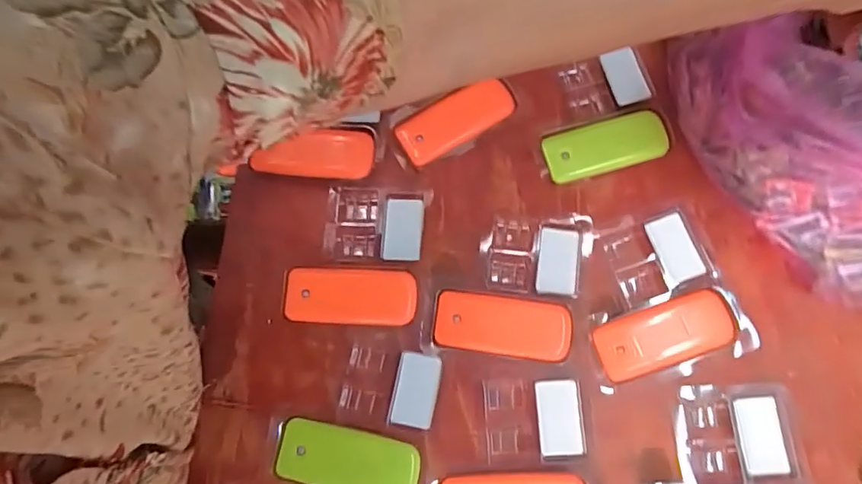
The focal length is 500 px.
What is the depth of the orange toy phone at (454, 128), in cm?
43.0
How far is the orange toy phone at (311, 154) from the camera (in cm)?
42.9
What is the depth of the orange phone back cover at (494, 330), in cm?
38.9
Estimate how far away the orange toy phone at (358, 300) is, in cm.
39.6
